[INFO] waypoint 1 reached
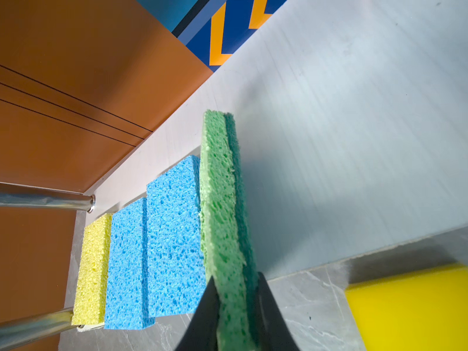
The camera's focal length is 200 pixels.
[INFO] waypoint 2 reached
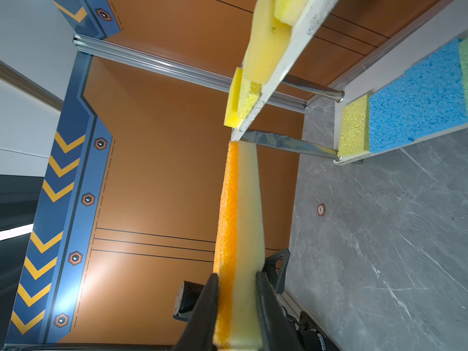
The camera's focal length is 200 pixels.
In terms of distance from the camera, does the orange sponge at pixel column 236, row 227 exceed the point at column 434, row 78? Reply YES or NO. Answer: NO
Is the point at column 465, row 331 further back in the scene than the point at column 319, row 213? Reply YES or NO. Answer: NO
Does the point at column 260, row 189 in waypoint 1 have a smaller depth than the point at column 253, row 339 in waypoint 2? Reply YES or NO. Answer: NO
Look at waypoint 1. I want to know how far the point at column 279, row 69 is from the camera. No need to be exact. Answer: 6 inches
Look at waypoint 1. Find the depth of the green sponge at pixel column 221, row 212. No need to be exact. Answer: 4 inches
